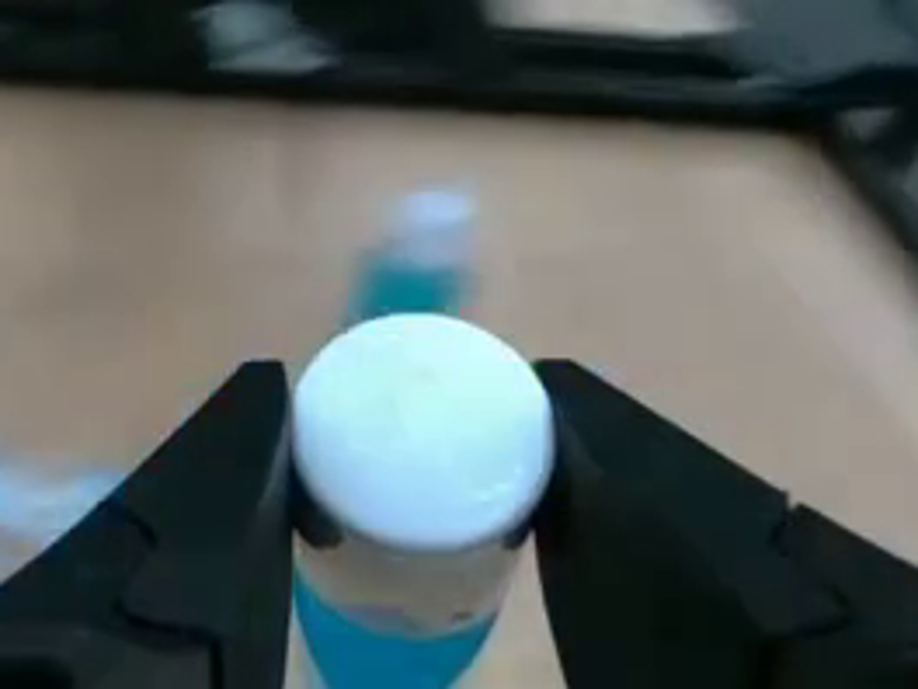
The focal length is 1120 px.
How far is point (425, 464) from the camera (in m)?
0.10
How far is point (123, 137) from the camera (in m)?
0.53
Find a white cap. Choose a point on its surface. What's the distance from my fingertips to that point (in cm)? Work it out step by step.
Where the fingertips would meet: pixel (405, 405), depth ≈ 10.9 cm
White cap: pixel (419, 398), depth ≈ 10.1 cm
Ahead = object depth - fingertip depth = 10.1 - 10.9 = -0.8 cm
Right of the fingertips ≈ 0.0 cm
Down from the fingertips ≈ -0.2 cm
Distance = sqrt(ahead^2 + right^2 + down^2) = sqrt((-0.8)^2 + 0.0^2 + (-0.2)^2) = 0.8 cm
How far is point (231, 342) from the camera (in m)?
0.43
